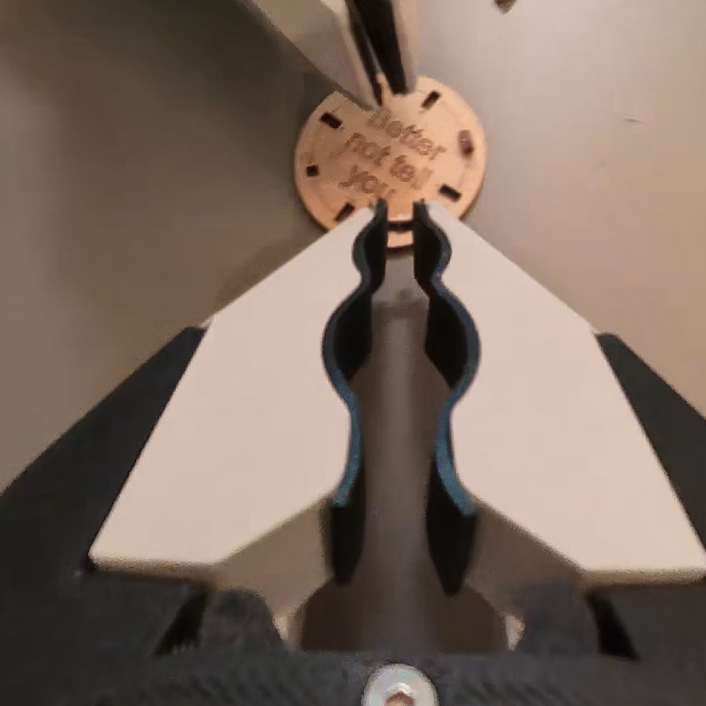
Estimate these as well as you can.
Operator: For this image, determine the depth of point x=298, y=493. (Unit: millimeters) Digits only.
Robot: 74
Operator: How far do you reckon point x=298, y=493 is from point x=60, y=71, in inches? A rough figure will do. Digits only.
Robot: 7
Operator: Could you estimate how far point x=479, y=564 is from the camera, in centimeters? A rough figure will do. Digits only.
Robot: 8
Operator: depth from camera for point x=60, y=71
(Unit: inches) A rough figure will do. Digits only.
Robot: 8
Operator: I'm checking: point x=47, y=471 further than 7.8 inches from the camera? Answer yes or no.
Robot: No.
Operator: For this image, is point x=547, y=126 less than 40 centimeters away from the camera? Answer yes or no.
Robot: Yes.
